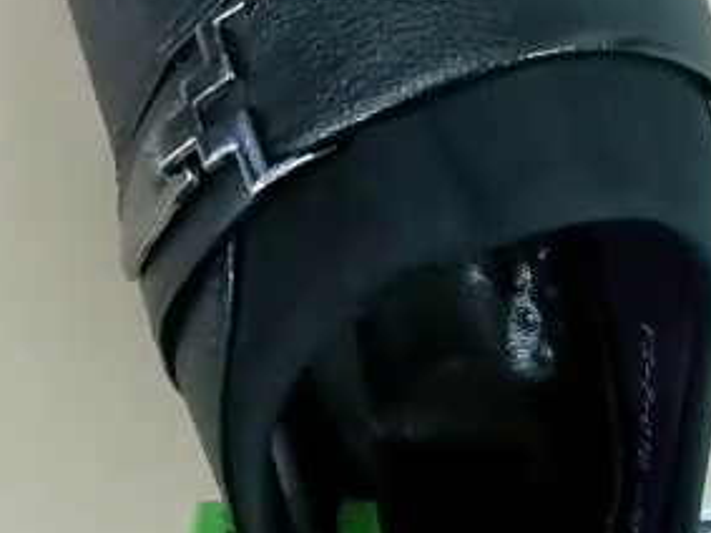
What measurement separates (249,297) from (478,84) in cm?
3.4

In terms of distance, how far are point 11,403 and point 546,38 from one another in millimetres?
141

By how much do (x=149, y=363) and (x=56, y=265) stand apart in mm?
29

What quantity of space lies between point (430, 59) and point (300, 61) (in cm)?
1.4

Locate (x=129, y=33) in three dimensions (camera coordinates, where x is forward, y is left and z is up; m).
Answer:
(0.112, 0.029, 0.030)

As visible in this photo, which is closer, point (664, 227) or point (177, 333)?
point (664, 227)

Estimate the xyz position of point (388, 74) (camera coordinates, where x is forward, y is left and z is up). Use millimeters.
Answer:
(91, -4, 19)

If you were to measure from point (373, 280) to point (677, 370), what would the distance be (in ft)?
0.146

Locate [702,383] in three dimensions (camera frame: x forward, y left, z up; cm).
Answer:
(10.8, -4.4, -1.4)

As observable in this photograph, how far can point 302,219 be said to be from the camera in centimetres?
9.4

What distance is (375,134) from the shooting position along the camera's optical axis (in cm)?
9.1

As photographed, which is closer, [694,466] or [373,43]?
[373,43]

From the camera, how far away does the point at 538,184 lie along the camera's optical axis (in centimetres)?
8.7

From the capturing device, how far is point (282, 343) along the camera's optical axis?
95 millimetres

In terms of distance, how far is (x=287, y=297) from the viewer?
94 mm

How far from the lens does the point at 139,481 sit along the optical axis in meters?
0.196

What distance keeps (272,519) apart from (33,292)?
88 millimetres

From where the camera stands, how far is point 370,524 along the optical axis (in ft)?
0.425

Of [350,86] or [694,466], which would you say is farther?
[694,466]

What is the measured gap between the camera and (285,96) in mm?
95

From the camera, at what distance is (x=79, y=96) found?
16.4cm
